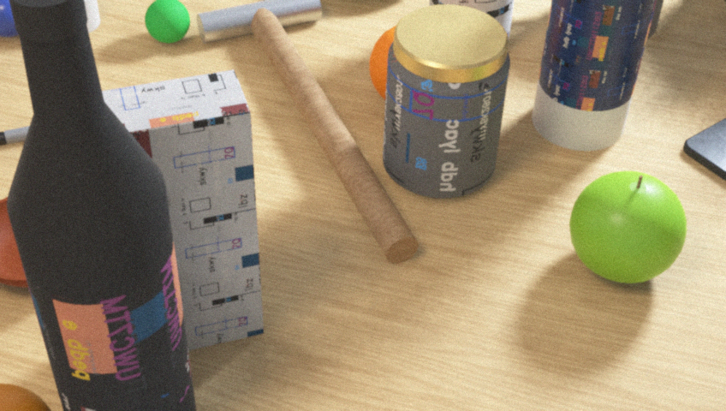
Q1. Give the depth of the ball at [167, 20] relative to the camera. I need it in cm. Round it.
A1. Approximately 91 centimeters.

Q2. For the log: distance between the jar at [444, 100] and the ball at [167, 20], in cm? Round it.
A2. Approximately 30 centimeters.

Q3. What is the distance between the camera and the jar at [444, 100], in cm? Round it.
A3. Approximately 72 centimeters.

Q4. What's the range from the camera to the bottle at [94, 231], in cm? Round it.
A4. Approximately 48 centimeters.

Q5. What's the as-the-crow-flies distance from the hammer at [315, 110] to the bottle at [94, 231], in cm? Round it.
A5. Approximately 37 centimeters.

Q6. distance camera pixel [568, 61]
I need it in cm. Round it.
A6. Approximately 79 centimeters.

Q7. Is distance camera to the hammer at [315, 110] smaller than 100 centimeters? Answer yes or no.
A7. Yes.

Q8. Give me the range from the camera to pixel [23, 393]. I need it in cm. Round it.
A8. Approximately 58 centimeters.

